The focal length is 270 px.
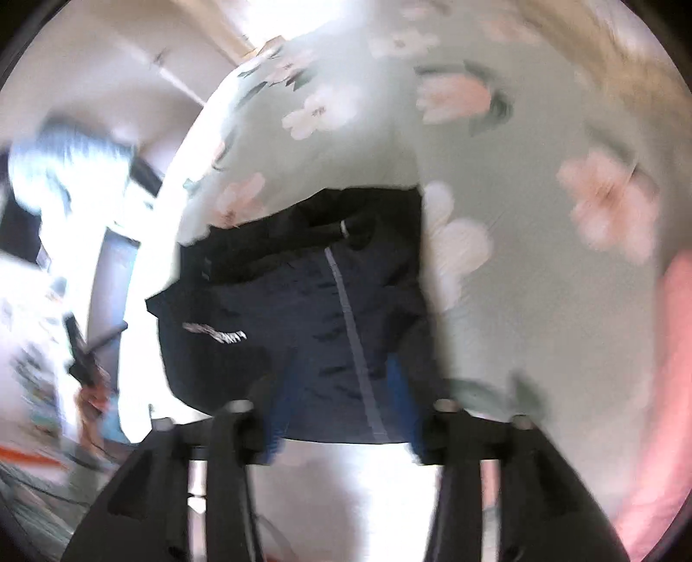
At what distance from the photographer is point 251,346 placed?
34.3cm

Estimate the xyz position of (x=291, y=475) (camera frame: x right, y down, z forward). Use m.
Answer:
(-0.088, 0.310, 0.349)

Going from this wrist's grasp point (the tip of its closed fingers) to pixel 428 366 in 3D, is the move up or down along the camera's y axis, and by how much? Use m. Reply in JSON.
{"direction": "down", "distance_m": 0.048}

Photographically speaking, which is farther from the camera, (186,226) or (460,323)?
(186,226)

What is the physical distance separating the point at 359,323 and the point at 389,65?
613 millimetres

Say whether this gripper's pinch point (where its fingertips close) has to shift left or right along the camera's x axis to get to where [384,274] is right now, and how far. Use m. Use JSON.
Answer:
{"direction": "right", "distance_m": 0.045}

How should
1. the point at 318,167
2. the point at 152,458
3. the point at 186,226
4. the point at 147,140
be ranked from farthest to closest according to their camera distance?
the point at 147,140 → the point at 186,226 → the point at 318,167 → the point at 152,458

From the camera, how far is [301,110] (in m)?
0.538

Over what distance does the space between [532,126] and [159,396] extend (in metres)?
0.958

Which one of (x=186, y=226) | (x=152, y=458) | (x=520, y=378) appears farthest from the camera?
(x=186, y=226)

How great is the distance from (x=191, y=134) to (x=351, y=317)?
103.3 centimetres

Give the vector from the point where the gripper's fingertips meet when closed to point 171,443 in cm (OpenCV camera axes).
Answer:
(-5.1, 0.8, -7.5)

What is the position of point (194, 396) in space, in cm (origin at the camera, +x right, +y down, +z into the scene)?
(-24.1, 17.7, 35.2)

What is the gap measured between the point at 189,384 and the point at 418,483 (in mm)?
365

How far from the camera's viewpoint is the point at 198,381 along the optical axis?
34.9 cm

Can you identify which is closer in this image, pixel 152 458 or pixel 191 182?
pixel 152 458

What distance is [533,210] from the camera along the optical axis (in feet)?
0.944

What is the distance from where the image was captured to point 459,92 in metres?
0.379

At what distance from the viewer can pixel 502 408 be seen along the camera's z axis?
0.823 ft

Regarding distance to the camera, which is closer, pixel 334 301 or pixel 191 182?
pixel 334 301

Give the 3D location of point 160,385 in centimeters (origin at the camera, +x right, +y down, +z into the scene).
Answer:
(-44.2, 23.7, 49.2)

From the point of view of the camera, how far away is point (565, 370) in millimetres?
227

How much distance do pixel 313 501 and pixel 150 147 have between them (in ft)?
7.560

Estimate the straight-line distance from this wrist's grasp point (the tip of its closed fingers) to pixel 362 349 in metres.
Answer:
0.166

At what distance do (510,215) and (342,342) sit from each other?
27.8cm

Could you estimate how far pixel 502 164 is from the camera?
1.047ft

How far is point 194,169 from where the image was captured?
0.676 meters
